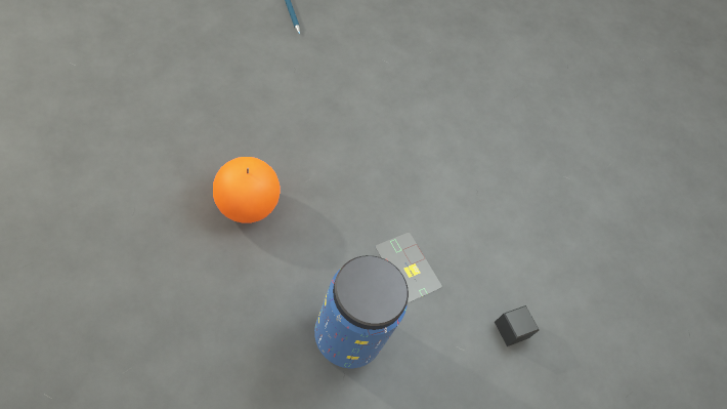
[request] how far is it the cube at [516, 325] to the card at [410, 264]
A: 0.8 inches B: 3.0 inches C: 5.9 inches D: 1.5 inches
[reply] C: 5.9 inches
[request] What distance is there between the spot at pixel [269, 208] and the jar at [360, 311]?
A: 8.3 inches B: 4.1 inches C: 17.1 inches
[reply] A: 8.3 inches
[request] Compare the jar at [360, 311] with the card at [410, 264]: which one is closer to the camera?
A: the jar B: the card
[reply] A: the jar
